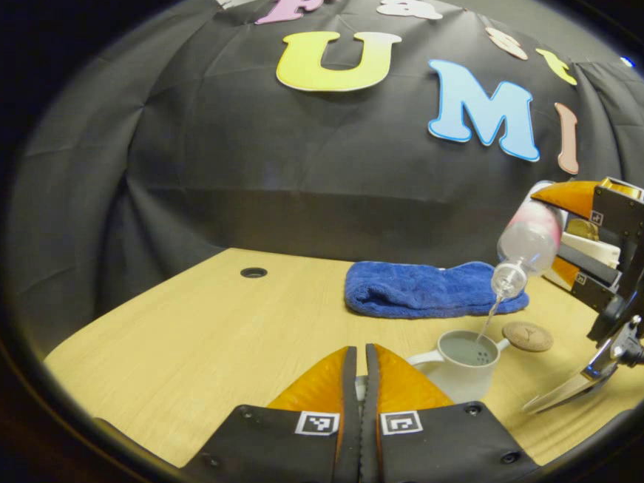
> blue towel visible? (Y/N)
Y
> what's the real distance the spot at pixel [454, 231] to the table located at [196, 328]
(in centimeters)
Not visible? Then just say none.
The actual distance between the spot at pixel [454, 231] and the table located at [196, 328] is close to 60.9 centimetres.
> What's the range from the camera to the spot at pixel [459, 278]? (in centimeters)
The camera depth at the spot at pixel [459, 278] is 41.4 centimetres.
